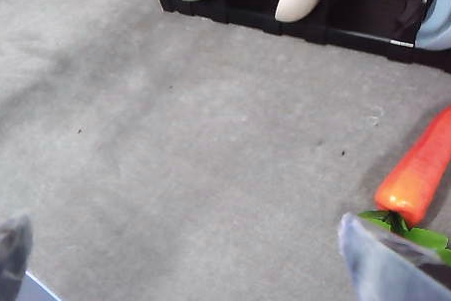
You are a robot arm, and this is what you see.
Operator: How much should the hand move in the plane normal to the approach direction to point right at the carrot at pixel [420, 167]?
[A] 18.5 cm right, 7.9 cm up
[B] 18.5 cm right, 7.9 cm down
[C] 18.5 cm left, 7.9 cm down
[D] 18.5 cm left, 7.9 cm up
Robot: [B] 18.5 cm right, 7.9 cm down
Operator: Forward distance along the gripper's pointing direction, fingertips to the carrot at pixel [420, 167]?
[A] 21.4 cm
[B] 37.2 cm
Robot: [A] 21.4 cm
